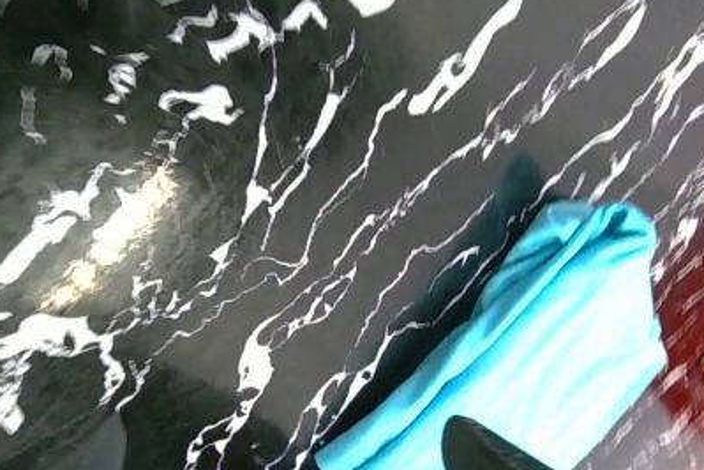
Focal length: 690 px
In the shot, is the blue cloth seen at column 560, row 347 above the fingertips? Yes.
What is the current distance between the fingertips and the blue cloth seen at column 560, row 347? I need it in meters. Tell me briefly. Something like 0.222 metres.
